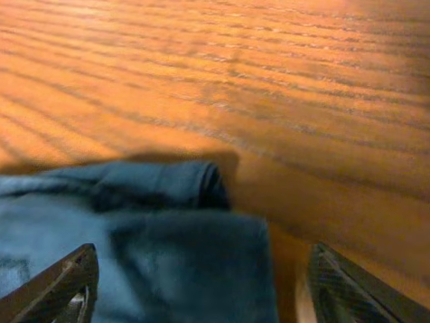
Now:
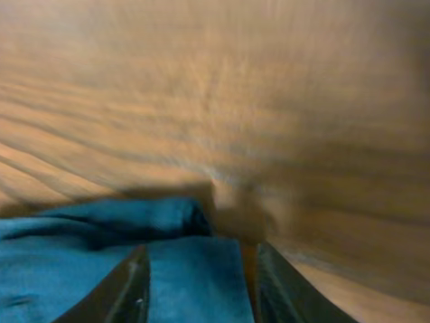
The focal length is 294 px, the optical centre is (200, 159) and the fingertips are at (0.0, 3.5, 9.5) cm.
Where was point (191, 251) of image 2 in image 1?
[207, 226]
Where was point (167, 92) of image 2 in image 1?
[190, 53]
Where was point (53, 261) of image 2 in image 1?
[53, 221]
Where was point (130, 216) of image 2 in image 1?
[141, 181]
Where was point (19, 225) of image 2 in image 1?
[19, 184]
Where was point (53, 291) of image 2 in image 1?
[49, 253]
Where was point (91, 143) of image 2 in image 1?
[103, 104]
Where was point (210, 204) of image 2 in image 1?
[231, 173]
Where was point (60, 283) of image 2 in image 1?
[57, 245]
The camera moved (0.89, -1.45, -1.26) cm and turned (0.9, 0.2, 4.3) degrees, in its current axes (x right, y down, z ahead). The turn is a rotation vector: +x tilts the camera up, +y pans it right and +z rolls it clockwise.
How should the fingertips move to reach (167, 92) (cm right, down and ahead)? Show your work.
Same point in image 1: (190, 53)
Lens distortion: small
Corrected for the turn = (190, 53) rotated by (-0.9, -0.2, -4.3) degrees = (181, 59)
Shift in y = 59 - 92 = -33 px
Pixels from centre = 59 - 159 = -100 px
Depth = (focal length * move down - pixels from centre * move ahead) / shift = (294 * (-1.45) - (-100) * (-1.26)) / (-33) = (-426.3 - 126) / (-33) = -552.3 / (-33) = 16.7 cm
Right of the camera = (x - centre x) * depth / focal length = (167 - 200) * 16.7 / 294 = -1.9 cm
Down from the camera = (y - centre y) * depth / focal length = (92 - 159) * 16.7 / 294 = -3.8 cm
Offset = (right, down, depth) - fingertips = (-1.9, -3.8, 16.7) - (0.0, 3.5, 9.5) = (-1.9, -7.3, 7.2) cm
Is that point where the fingertips would close? no
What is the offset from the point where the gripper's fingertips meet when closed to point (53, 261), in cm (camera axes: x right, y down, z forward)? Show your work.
Same point in image 1: (53, 221)
Lens distortion: small
Corrected for the turn = (53, 221) rotated by (-0.9, -0.2, -4.3) degrees = (56, 237)
Shift in y = 237 - 261 = -24 px
Pixels from centre = 237 - 159 = 78 px
Depth = (focal length * move down - pixels from centre * move ahead) / shift = (294 * (-1.45) - 78 * (-1.26)) / (-24) = (-426.3 - (-98.28)) / (-24) = -328.02 / (-24) = 13.7 cm
Right of the camera = (x - centre x) * depth / focal length = (53 - 200) * 13.7 / 294 = -6.8 cm
Down from the camera = (y - centre y) * depth / focal length = (261 - 159) * 13.7 / 294 = 4.8 cm
Offset = (right, down, depth) - fingertips = (-6.8, 4.8, 13.7) - (0.0, 3.5, 9.5) = (-6.8, 1.3, 4.2) cm
Is that point where the fingertips would close? no
